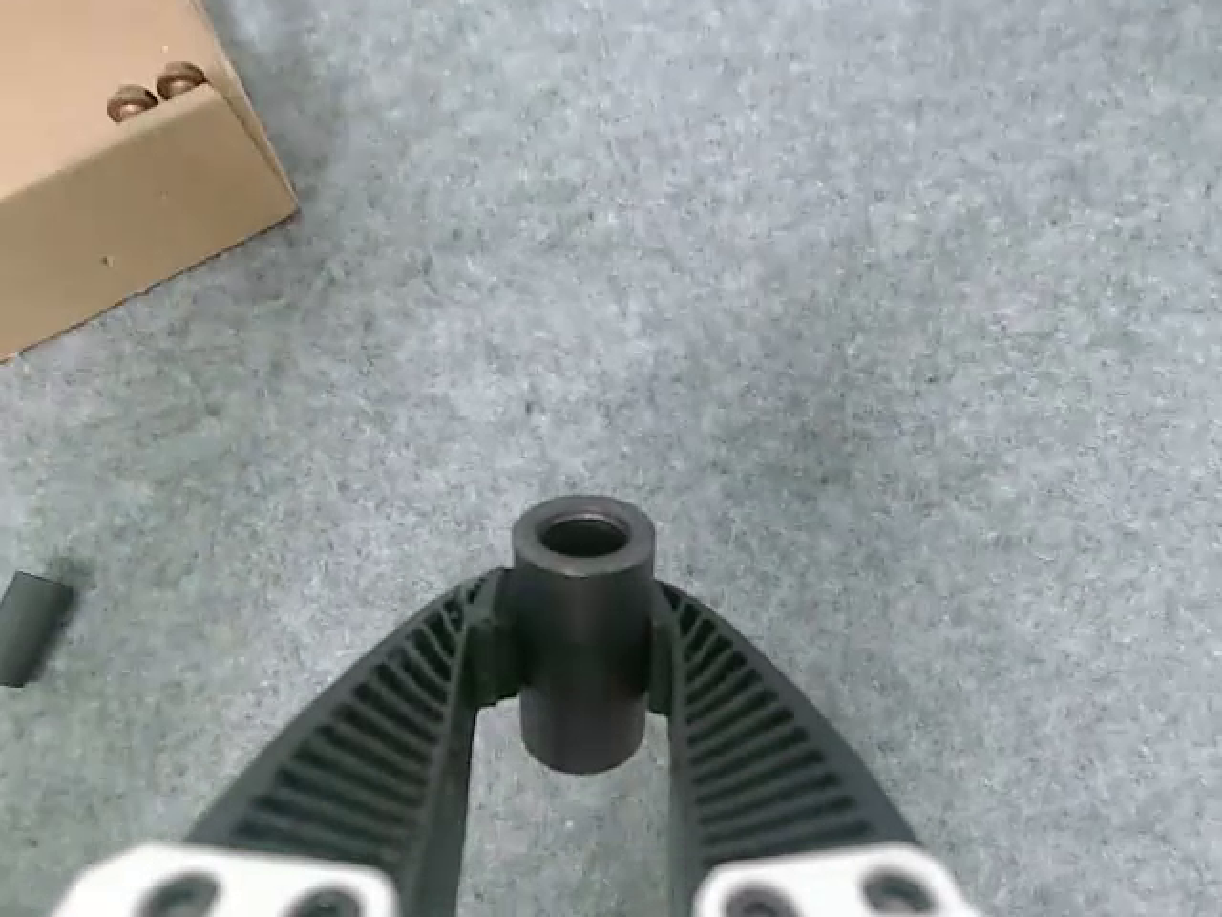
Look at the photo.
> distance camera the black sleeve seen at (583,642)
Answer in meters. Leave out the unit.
0.120
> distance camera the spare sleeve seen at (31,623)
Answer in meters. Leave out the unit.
0.276
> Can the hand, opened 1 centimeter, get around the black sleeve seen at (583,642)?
No
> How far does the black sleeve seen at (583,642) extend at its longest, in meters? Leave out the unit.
0.043
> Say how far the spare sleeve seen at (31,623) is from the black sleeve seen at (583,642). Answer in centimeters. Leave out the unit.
24.3
